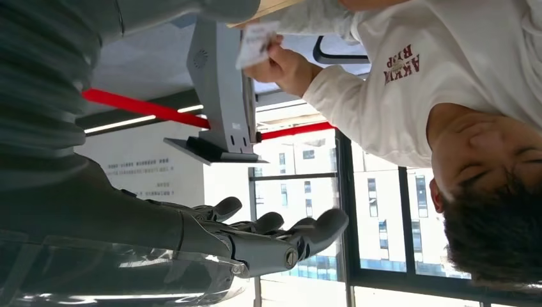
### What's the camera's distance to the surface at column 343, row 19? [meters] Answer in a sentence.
I'd say 0.88 m.

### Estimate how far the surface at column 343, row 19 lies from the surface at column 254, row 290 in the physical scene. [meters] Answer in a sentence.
The distance is about 3.63 m.

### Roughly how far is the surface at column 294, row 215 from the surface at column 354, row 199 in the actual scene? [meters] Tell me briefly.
Around 0.81 m, point to point.

